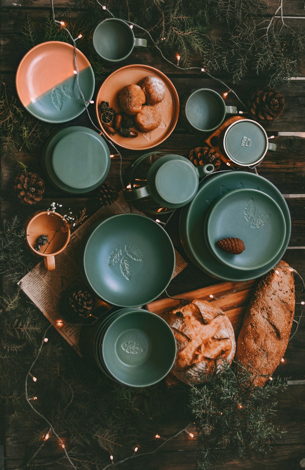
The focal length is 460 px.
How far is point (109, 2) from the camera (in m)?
1.112
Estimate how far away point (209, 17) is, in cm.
114.7
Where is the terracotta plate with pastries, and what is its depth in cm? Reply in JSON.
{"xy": [138, 106], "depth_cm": 109.2}
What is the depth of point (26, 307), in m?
1.113
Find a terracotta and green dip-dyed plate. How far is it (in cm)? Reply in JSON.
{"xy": [54, 82], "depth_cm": 108.9}
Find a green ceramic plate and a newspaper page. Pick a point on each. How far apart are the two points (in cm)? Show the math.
Green ceramic plate: pixel (201, 212), depth ≈ 110.6 cm
Newspaper page: pixel (71, 274), depth ≈ 112.7 cm
Gap in the image plane ≈ 35.1 cm
Depth gap = 112.7 - 110.6 = 2.1 cm
Distance = √(gap in the image plane² + depth gap²) = √(35.1² + 2.1²) = 35.2 cm
